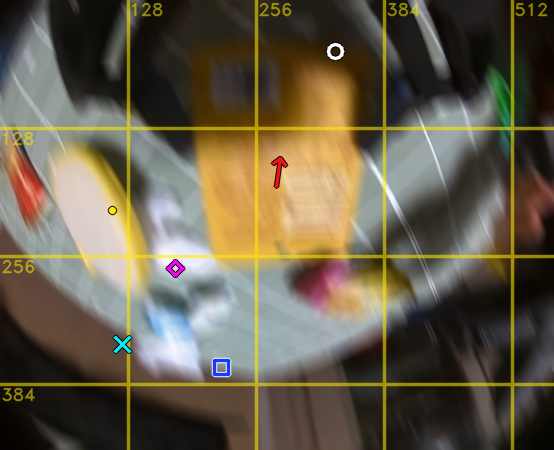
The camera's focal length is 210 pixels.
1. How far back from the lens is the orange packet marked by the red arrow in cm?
11.1
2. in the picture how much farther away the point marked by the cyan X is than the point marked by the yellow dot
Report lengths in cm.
25.1
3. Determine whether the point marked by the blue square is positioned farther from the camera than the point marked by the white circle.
Yep.
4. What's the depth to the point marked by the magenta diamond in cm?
13.4
